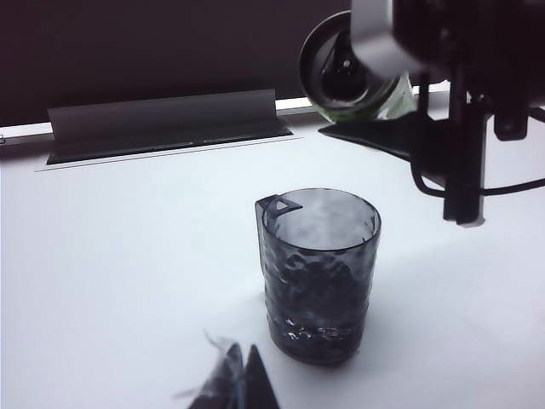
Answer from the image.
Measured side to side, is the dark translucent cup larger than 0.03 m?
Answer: yes
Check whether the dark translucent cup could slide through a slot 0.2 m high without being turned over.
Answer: yes
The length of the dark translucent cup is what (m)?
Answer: 0.121 m
